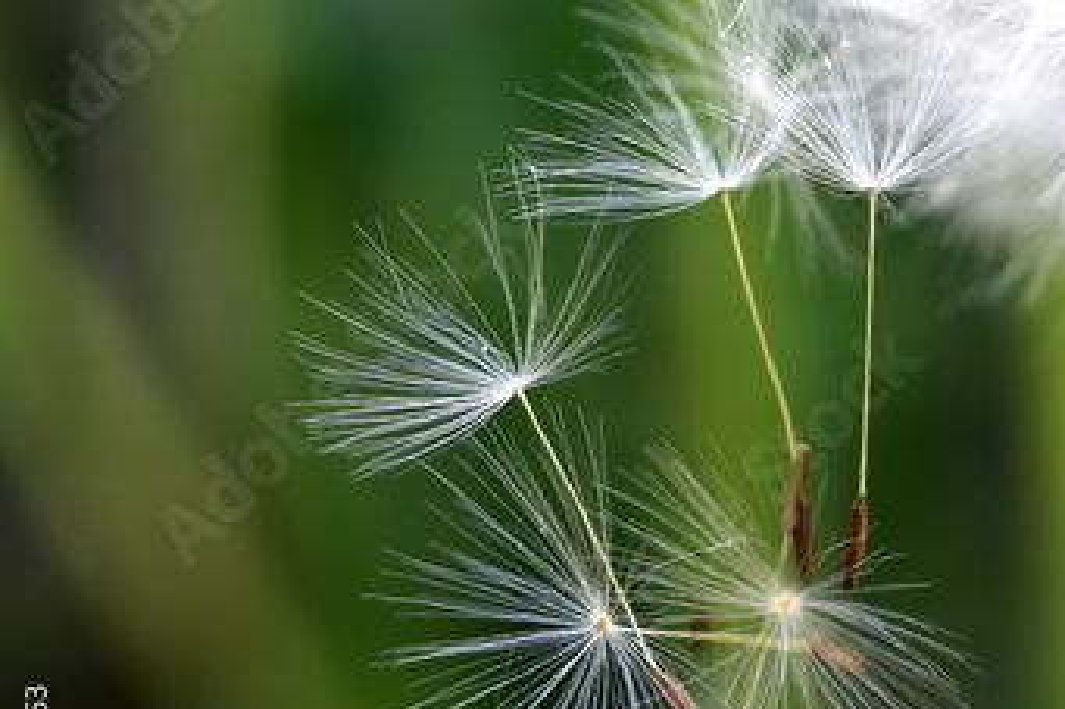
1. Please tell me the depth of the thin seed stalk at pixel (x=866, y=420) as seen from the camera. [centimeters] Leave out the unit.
8.6
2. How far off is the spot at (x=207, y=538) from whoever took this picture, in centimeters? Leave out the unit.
12.4
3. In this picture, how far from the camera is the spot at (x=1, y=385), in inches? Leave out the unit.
4.9
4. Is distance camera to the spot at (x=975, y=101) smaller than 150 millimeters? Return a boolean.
true
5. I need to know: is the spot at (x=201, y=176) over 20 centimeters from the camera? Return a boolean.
false
